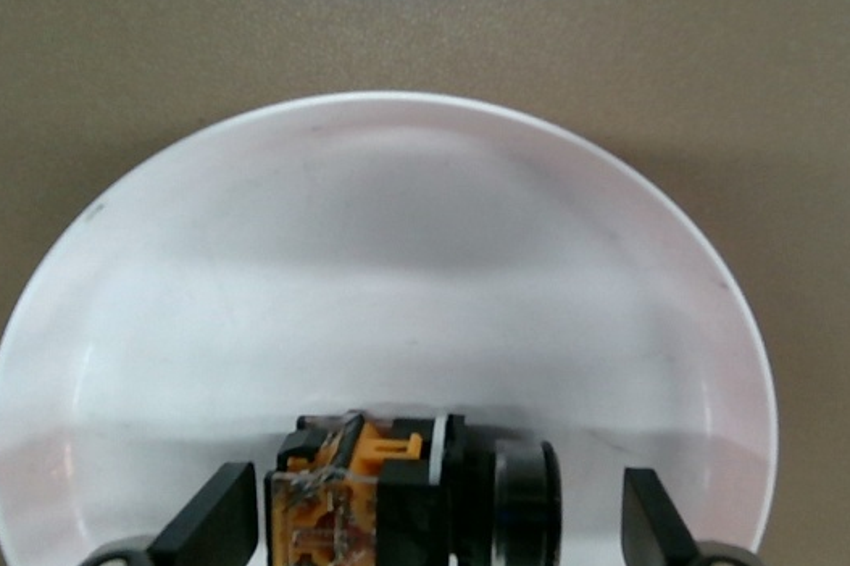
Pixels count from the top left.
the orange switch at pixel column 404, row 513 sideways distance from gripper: left 0.8 cm
